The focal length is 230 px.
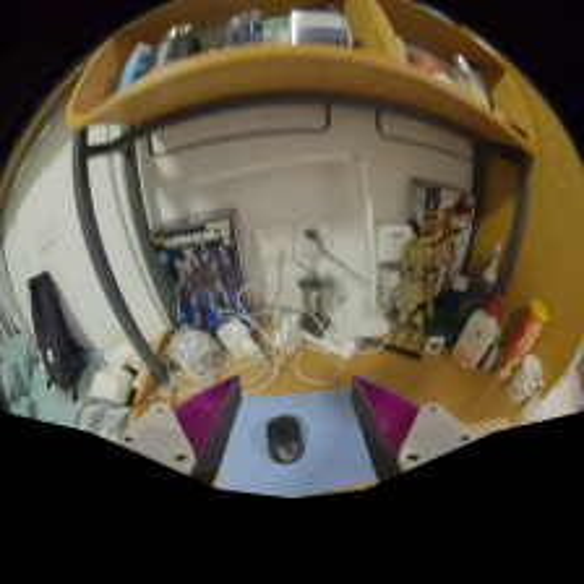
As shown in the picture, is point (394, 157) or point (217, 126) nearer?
point (217, 126)

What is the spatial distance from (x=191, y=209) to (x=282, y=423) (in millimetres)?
479

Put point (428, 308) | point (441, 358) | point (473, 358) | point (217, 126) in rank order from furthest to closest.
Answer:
point (428, 308)
point (441, 358)
point (473, 358)
point (217, 126)

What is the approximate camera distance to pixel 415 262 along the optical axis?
451 millimetres

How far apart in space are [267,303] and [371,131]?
0.51 metres

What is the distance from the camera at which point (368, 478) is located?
0.26m

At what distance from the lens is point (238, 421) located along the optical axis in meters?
0.38

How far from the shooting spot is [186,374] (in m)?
0.46

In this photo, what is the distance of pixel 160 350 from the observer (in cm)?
49.5

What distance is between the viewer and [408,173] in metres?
0.45

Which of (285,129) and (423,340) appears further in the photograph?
(423,340)

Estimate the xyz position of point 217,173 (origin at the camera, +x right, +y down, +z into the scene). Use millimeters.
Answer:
(-160, -253, 424)

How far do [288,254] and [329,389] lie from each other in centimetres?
32.1

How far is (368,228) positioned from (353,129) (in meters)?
0.23

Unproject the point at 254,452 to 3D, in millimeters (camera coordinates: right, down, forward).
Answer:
(-68, 285, 325)

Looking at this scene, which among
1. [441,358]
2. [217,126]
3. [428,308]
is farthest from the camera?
[428,308]

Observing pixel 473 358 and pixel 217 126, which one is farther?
pixel 473 358

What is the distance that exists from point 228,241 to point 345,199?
27.6cm

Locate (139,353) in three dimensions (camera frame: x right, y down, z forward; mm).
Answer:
(-317, 129, 382)

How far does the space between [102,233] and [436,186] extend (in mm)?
844

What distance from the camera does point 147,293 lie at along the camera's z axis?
54.3cm

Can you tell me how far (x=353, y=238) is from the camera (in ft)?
1.76

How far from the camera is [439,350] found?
18.33 inches
